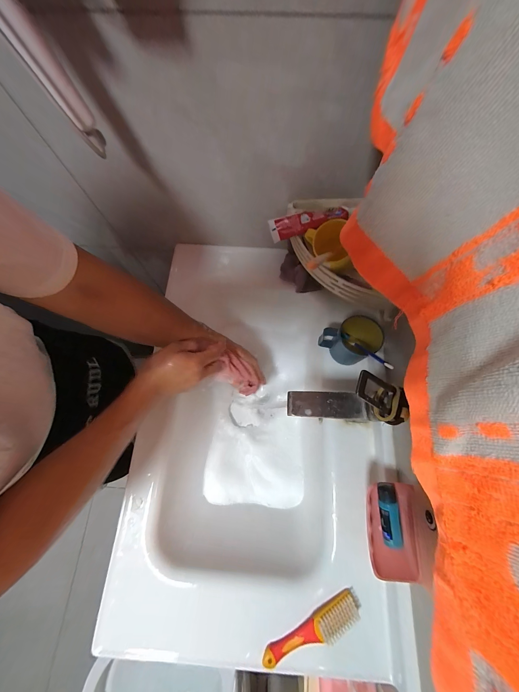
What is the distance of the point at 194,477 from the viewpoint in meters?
0.549

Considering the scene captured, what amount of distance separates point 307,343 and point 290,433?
0.784 ft

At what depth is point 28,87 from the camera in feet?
1.099

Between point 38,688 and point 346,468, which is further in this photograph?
point 38,688

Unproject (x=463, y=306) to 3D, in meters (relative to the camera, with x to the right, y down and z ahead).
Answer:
(0.126, -0.024, 0.144)

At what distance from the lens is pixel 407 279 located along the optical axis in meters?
0.183

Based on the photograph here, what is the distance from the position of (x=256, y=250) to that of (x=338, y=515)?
0.656m

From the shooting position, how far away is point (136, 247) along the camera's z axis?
2.061ft

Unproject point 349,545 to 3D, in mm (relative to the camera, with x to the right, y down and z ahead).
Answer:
(185, 412, 480)

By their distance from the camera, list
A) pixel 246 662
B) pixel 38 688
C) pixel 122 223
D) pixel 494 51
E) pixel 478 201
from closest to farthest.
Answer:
1. pixel 494 51
2. pixel 478 201
3. pixel 246 662
4. pixel 122 223
5. pixel 38 688

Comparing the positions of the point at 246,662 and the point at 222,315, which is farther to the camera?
the point at 222,315

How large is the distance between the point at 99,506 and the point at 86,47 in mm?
1955

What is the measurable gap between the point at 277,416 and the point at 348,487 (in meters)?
0.225

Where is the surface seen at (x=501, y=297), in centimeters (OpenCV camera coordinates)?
(12.9, -2.6, 12.4)

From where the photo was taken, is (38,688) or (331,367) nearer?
(331,367)

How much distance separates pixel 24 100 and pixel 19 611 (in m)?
2.029

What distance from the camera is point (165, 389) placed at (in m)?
0.379

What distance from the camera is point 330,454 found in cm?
57.4

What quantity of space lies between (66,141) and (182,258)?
0.893ft

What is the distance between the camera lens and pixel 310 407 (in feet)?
1.224

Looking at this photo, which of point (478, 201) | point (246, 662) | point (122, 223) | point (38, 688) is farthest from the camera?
point (38, 688)

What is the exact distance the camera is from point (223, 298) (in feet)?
2.096

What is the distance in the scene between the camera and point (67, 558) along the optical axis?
1299 millimetres
